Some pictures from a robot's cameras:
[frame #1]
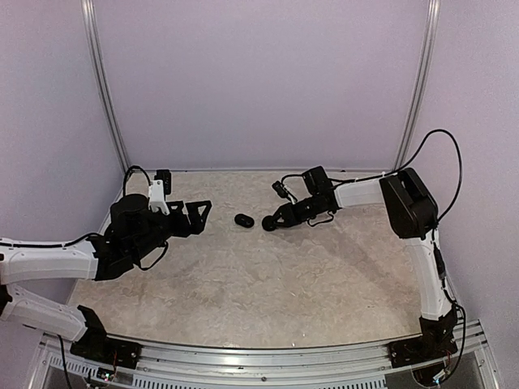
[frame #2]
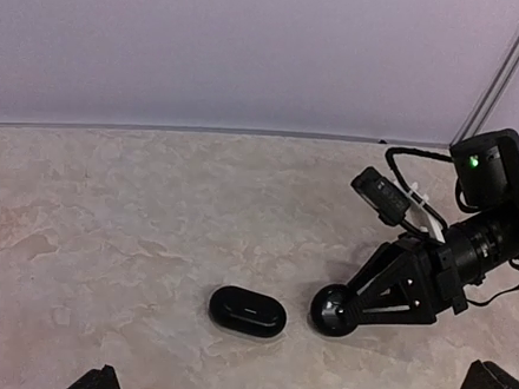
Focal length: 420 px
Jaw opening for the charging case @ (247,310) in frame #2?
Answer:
34 millimetres
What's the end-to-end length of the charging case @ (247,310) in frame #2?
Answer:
66 millimetres
